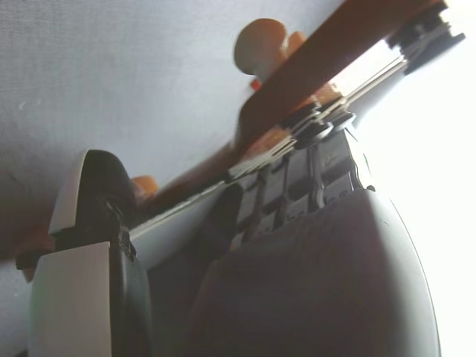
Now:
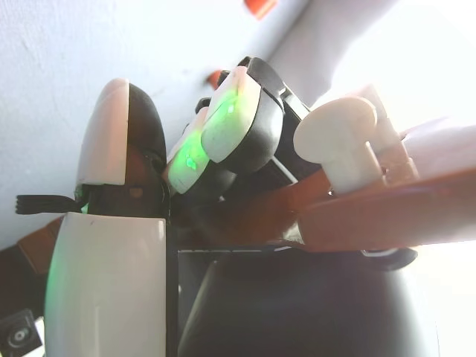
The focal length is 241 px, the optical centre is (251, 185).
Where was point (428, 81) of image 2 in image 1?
[445, 133]
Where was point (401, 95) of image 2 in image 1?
[420, 149]
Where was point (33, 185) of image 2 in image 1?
[22, 308]
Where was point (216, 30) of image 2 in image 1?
[223, 116]
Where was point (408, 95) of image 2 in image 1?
[427, 149]
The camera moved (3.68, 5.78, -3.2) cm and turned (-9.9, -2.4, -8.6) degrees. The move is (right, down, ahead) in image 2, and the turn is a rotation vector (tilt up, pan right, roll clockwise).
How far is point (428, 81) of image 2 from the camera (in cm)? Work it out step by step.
Same point in image 1: (445, 133)
Lens distortion: small
Without the rotation = (445, 133) rotated by (9.9, 2.4, 8.6) degrees = (481, 118)
Disparity in x = 481 − 428 = 53 px
Pixels from centre = 481 − 251 = 230 px
Depth = (focal length × move right − pixels from centre × move ahead) ÷ disparity = (241 × 3.68 − 230 × (-3.2)) ÷ 53 = (886.88 − (-736)) ÷ 53 = 1622.88 ÷ 53 = 30.6 cm
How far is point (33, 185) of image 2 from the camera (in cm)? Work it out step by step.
Same point in image 1: (22, 308)
Lens distortion: too large to triangulate
Estimated depth ≈ 35.9 cm
